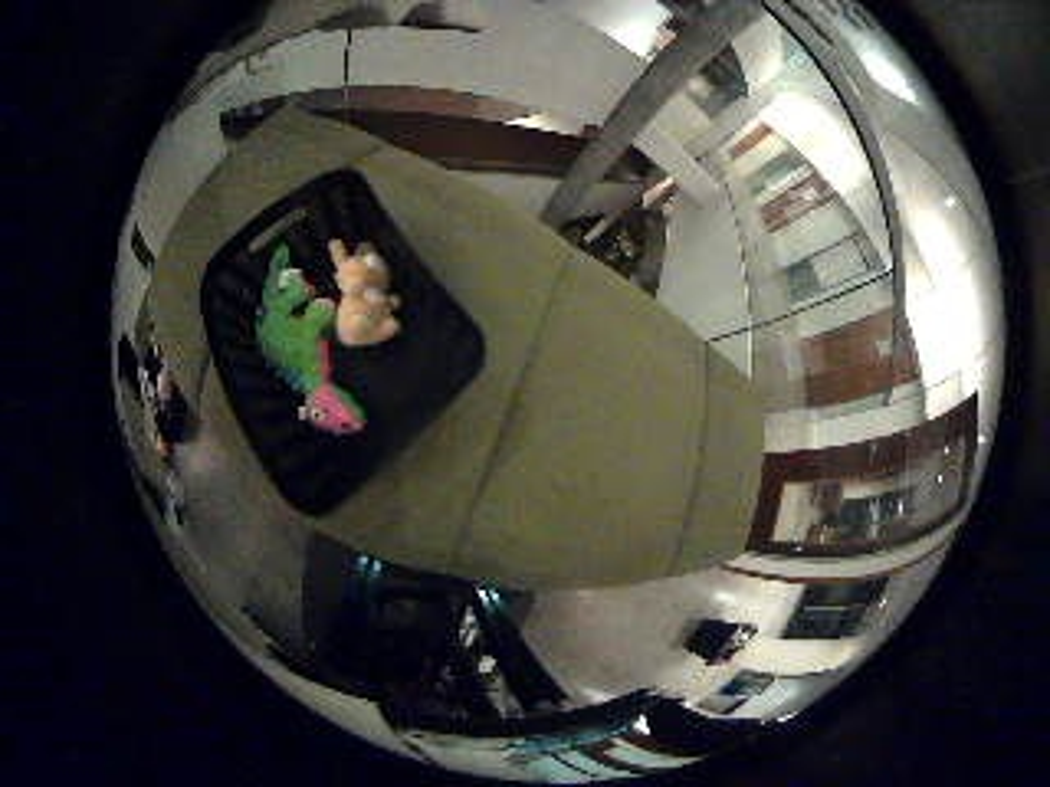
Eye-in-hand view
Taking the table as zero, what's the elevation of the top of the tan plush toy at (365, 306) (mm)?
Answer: 100
